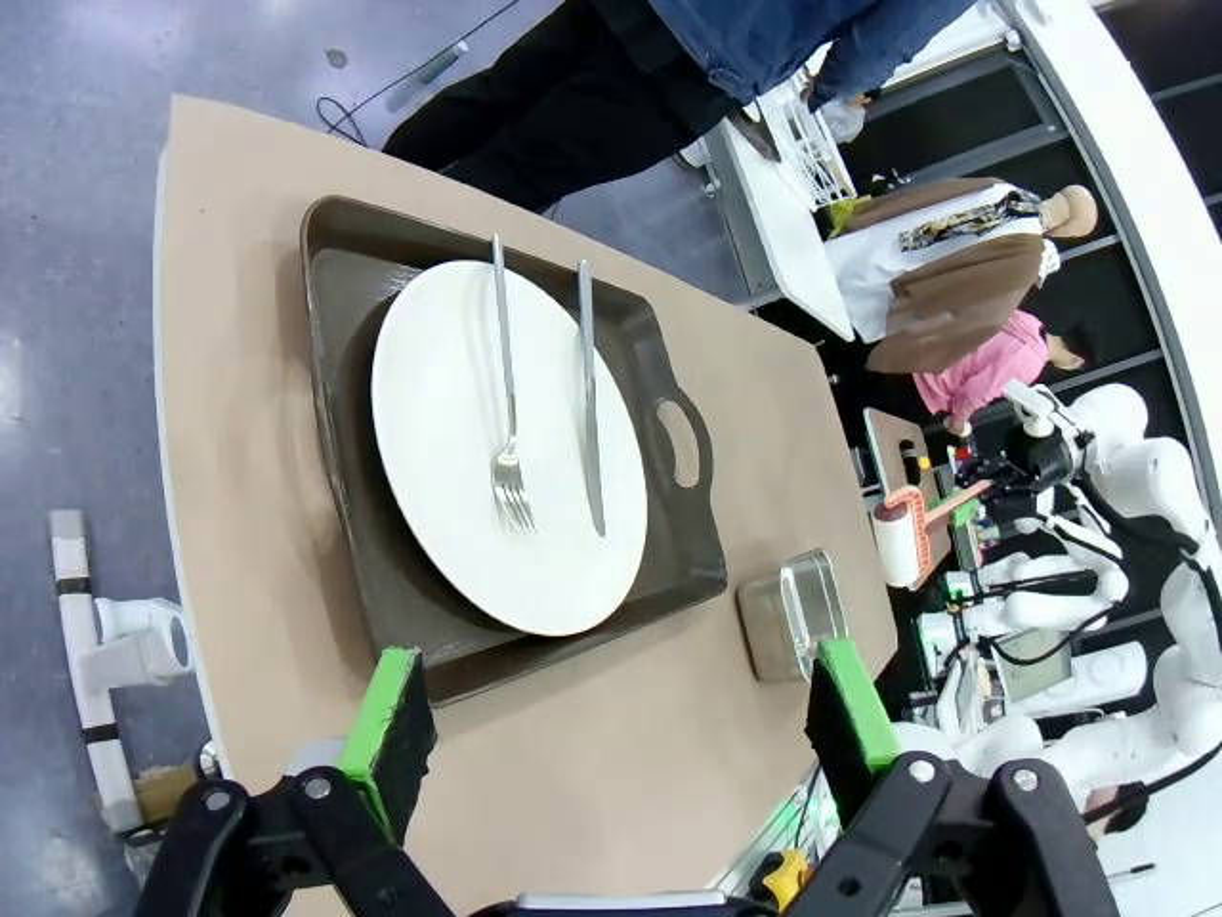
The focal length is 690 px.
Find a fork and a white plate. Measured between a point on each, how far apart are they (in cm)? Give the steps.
Fork: pixel (506, 469), depth: about 43.4 cm
White plate: pixel (558, 581), depth: about 44.1 cm
Gap across the image: about 7.9 cm
Depth gap = 44.1 - 43.4 = 0.7 cm
Total distance = sqrt(gap across the image^2 + depth gap^2) = sqrt(7.9^2 + 0.7^2) = 7.9 cm
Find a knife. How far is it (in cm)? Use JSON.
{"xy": [583, 268], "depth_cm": 54.0}
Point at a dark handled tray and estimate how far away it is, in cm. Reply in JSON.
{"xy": [363, 249], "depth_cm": 39.7}
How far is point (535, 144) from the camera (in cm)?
104.7
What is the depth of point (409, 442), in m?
0.373
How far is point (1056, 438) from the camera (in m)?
0.717
